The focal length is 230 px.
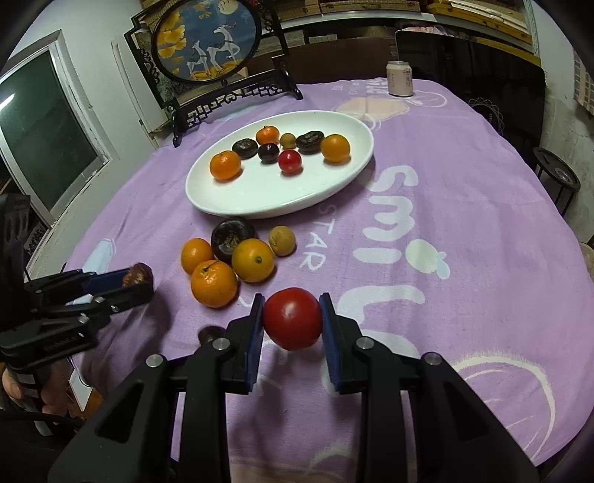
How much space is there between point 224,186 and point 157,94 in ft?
1.642

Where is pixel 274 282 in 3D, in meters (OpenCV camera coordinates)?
(-0.016, 0.034, 0.190)

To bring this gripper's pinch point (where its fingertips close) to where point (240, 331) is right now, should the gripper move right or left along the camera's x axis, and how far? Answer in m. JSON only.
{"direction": "left", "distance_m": 0.023}

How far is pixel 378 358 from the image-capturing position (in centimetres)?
6.6

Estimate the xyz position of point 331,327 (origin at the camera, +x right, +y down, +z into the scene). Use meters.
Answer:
(0.015, 0.034, 0.088)

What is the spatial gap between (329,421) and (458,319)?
0.366 ft

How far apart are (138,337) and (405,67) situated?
68.1 cm

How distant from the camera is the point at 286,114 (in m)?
0.357

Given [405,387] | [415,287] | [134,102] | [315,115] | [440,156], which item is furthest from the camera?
[134,102]

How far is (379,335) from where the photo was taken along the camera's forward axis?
14.0 cm

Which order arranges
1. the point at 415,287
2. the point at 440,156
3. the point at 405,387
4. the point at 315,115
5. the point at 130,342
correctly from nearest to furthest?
the point at 405,387 < the point at 415,287 < the point at 130,342 < the point at 440,156 < the point at 315,115

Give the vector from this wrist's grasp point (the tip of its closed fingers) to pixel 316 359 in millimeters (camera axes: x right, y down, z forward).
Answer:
(14, 42, 11)

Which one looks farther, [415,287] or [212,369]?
[415,287]

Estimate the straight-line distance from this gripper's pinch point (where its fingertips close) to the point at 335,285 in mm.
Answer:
55

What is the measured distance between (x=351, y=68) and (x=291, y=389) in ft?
4.342

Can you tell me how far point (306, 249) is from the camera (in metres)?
0.204

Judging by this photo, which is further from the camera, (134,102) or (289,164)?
(134,102)

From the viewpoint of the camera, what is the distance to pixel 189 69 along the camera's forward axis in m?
0.448

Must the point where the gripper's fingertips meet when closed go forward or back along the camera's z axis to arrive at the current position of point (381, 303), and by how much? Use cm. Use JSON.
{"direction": "forward", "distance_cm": 2.5}

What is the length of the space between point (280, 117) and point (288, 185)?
0.594 feet

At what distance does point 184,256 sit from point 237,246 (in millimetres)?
59

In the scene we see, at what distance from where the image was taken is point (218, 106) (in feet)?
1.856

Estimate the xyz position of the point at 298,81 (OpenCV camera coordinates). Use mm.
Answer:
(22, -908, 1053)

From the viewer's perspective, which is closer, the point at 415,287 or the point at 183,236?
the point at 415,287

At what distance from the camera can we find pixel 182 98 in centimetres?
121.4

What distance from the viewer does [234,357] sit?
71 mm

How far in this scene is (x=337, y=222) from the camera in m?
0.216
